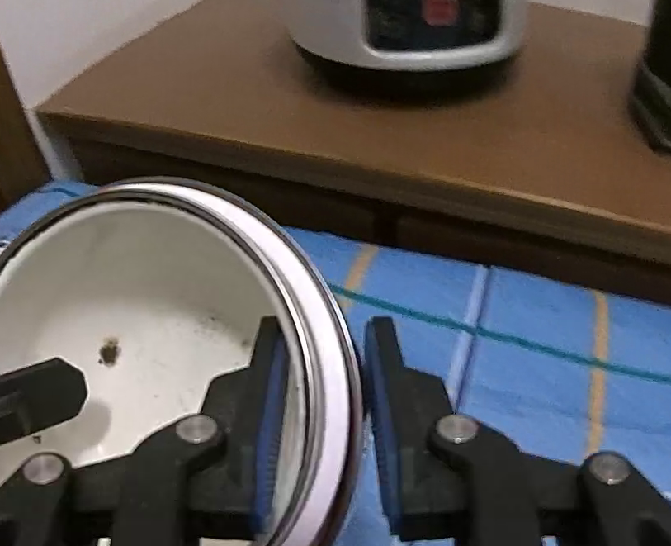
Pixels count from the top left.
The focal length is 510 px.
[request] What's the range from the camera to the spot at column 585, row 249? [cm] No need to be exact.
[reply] About 30 cm from the camera.
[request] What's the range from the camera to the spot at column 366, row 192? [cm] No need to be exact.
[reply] About 34 cm from the camera.
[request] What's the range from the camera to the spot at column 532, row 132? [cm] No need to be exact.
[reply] About 34 cm from the camera.
